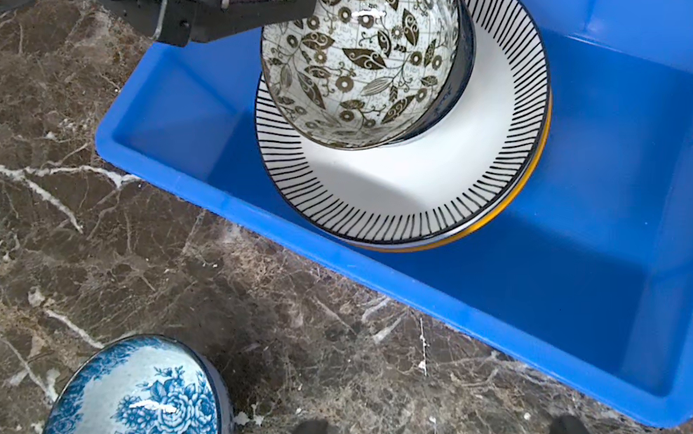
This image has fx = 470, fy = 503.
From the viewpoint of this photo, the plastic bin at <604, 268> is 11.5 in away.
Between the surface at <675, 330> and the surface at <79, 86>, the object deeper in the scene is the surface at <79, 86>.
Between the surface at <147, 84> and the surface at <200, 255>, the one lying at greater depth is the surface at <200, 255>.
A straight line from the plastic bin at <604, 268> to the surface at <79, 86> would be 18.8 in long.
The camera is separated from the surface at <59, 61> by 19.7 in.
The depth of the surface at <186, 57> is 13.7 in.
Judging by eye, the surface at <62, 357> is 16.4 in from the camera.
